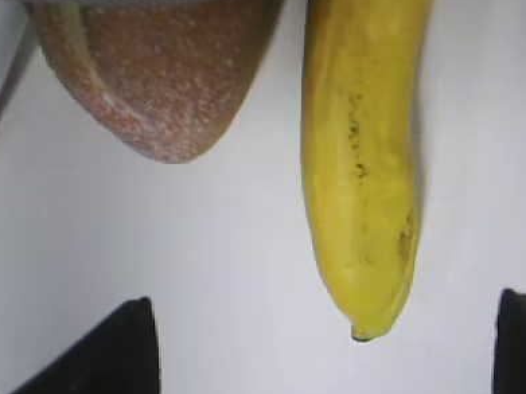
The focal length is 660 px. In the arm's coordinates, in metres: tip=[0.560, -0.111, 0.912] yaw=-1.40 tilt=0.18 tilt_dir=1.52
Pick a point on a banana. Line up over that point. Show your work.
Banana: at (361, 135)
Where the gripper would land: (366, 183)
Gap right in the picture ≈ -0.002 m
Gap up in the picture ≈ 0.014 m
Picture right, in the arm's axes = (cos(yaw), sin(yaw)) = (cos(-1.40), sin(-1.40)) = (0.170, -0.985)
Picture up, in the arm's axes = (-sin(yaw), cos(yaw)) = (0.985, 0.170)
Move = gap right × picture right + gap up × picture up = -0.002 × (0.170, -0.985) + 0.014 × (0.985, 0.170) = (0.013, 0.004) m
New position = tip + move = (0.560, -0.111) + (0.013, 0.004) = (0.573, -0.107) m
Distance to move = √(0.013² + 0.004²) = 0.014 m
Lined up before moving (within 0.02 m)? 0.014 < 0.02, so yes
